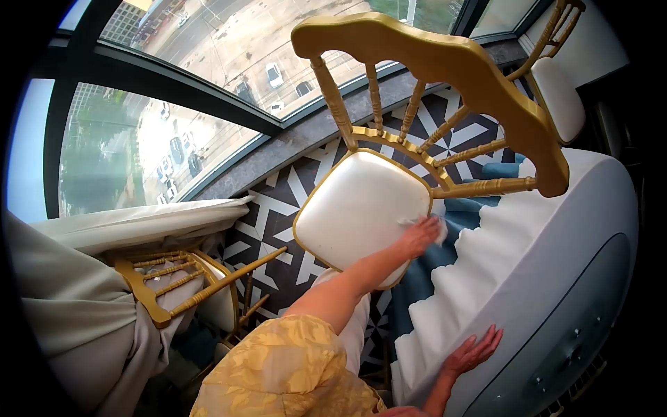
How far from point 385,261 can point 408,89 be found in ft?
2.571

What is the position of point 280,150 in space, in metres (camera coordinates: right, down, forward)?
(-0.262, -0.263, 0.992)

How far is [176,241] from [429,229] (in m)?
1.056

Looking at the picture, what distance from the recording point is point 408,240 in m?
0.538

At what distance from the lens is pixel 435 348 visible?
0.399 m

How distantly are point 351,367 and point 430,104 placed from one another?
1208 millimetres

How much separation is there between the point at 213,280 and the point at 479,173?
132.2cm

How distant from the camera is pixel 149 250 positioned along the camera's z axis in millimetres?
578

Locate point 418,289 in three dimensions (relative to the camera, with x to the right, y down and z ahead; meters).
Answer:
(0.315, 0.317, 0.709)

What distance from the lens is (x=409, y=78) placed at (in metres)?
0.821

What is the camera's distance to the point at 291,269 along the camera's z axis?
1.210m

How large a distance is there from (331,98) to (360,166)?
305 millimetres

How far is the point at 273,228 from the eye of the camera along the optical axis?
1.197m

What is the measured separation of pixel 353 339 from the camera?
69.9 centimetres

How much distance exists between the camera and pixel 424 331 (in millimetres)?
479

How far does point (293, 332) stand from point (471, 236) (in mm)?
577

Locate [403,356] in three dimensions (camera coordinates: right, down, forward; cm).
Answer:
(22.6, 50.1, 54.5)

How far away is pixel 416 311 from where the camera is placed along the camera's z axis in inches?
22.86
